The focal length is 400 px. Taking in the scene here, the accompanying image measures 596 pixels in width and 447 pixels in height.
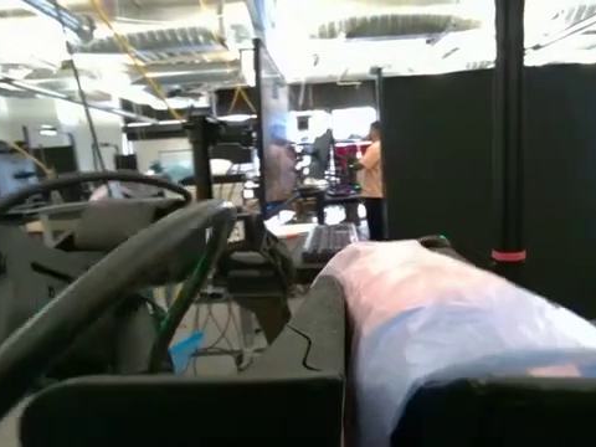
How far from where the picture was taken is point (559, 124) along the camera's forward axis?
8.053 ft

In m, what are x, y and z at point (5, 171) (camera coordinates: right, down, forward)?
(-2.295, -0.404, 3.203)

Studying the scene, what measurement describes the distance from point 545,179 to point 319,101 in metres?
3.094

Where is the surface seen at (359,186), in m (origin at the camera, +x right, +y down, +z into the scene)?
(0.566, -0.335, 3.682)

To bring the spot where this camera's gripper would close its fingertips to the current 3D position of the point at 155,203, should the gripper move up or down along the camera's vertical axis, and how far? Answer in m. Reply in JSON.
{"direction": "up", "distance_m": 0.034}

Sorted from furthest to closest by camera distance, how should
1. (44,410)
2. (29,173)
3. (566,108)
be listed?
(29,173) > (566,108) > (44,410)

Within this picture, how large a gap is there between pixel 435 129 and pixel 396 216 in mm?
600

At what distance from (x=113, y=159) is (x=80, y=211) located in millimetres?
3242

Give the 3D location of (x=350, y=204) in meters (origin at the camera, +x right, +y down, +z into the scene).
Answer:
(0.484, -0.175, 3.667)

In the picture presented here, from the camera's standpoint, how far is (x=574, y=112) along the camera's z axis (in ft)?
8.016

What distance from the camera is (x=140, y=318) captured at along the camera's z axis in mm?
237

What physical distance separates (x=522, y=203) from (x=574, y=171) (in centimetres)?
234.9

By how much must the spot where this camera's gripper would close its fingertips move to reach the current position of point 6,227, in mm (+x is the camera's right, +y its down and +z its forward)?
(-146, -18, 76)

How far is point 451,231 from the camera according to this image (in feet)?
8.441

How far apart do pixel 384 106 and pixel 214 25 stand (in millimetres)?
2483

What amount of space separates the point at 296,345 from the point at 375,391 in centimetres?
1.6

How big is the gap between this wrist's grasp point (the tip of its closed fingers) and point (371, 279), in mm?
19

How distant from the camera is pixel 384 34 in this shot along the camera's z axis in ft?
14.308

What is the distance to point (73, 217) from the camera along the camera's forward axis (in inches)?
74.47

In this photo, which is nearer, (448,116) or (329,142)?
(448,116)

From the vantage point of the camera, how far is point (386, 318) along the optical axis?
7.5cm

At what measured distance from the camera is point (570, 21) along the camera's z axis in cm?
384.9

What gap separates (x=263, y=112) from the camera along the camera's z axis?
97.4 centimetres

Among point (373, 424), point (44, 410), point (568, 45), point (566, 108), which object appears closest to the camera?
point (44, 410)

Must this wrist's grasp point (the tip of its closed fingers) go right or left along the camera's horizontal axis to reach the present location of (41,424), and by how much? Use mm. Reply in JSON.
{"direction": "left", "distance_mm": 35}

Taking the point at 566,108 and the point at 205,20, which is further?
the point at 205,20

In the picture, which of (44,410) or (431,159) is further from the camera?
(431,159)
